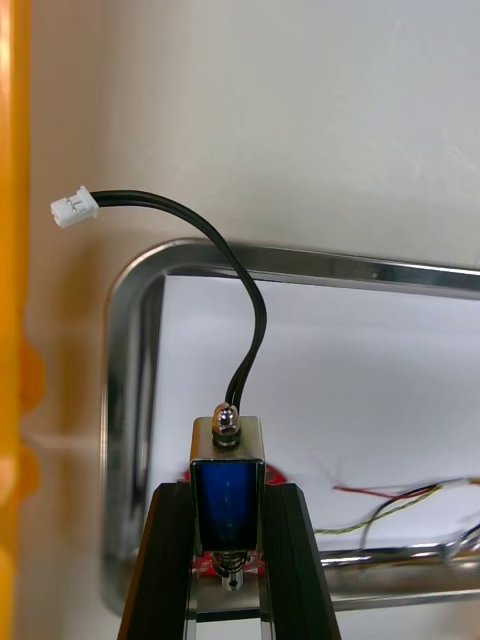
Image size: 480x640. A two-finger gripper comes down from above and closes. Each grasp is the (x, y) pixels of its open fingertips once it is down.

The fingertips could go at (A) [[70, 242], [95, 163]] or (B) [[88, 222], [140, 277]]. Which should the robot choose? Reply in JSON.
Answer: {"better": "A", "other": "finger_hits_object"}

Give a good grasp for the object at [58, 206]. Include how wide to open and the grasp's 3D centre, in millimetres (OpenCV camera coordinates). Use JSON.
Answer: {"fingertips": [[61, 169], [104, 236]], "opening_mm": 33, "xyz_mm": [-66, -48, 176]}

